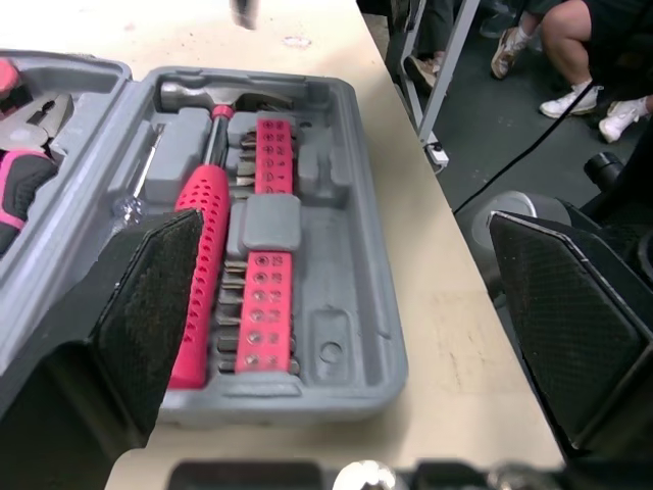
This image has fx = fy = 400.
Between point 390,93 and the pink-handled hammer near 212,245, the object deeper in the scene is point 390,93.
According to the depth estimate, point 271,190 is 18.0 centimetres from the camera.
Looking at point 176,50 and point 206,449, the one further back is point 176,50.
